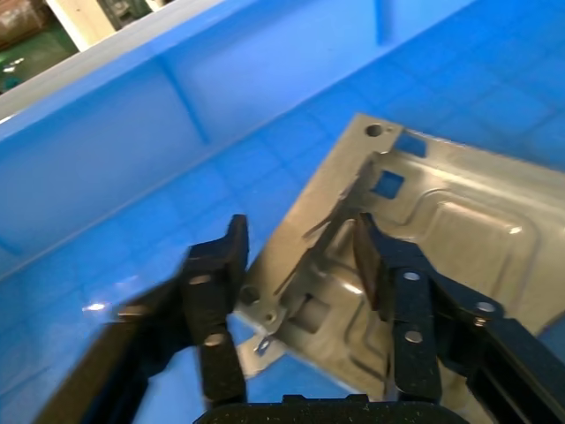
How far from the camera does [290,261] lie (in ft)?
0.531

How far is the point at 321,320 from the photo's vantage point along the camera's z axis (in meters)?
0.169

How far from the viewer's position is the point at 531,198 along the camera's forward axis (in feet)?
0.588

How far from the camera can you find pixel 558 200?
175 millimetres

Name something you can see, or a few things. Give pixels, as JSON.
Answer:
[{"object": "stamped plate", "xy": [430, 238]}]

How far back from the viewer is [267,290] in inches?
6.19
